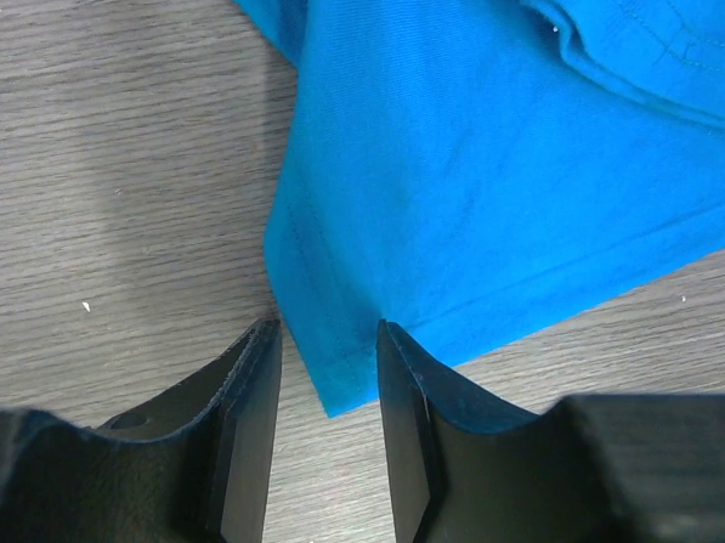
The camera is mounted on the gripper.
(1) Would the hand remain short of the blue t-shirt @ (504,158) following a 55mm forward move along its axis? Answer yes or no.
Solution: No
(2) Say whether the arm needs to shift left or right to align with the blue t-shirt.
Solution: Right
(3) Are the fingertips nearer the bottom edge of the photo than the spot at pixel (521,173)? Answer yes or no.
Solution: Yes
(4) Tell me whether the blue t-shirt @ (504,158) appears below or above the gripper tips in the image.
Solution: Above
